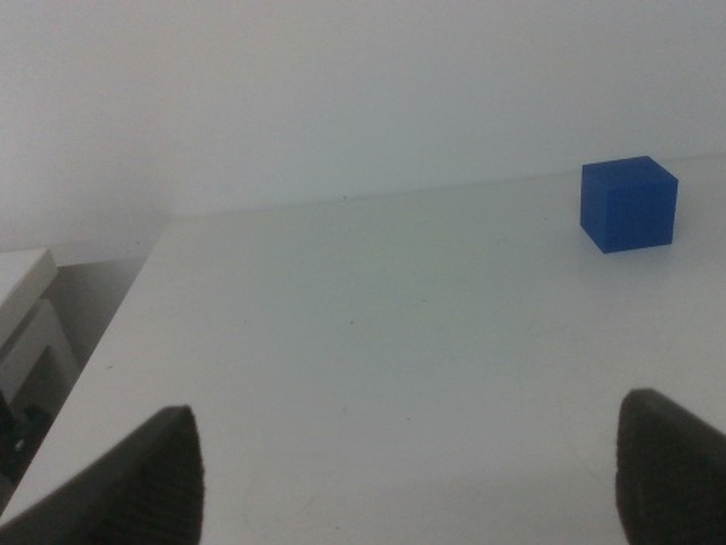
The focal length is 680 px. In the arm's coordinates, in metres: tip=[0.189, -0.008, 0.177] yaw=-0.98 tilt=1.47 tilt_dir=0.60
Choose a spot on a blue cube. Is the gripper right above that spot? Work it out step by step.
Blue cube: at (629, 188)
Going straight down, the gripper lands: below the image
Offset right in the image ≈ 0.152 m
Offset up in the image ≈ 0.359 m
Image right, in the arm's axes = (cos(yaw), sin(yaw)) = (cos(-0.98), sin(-0.98)) = (0.557, -0.830)
Image up, in the arm's axes = (-sin(yaw), cos(yaw)) = (0.830, 0.557)
Move = offset right · image right + offset up · image up = 0.152 · (0.557, -0.830) + 0.359 · (0.830, 0.557) = (0.383, 0.074) m
Goal = tip + move = (0.189, -0.008) + (0.383, 0.074) = (0.572, 0.066) m
Distance to move = √(0.383² + 0.074²) = 0.390 m
Lined up (within 0.02 m)? 0.390 ≥ 0.02, so no
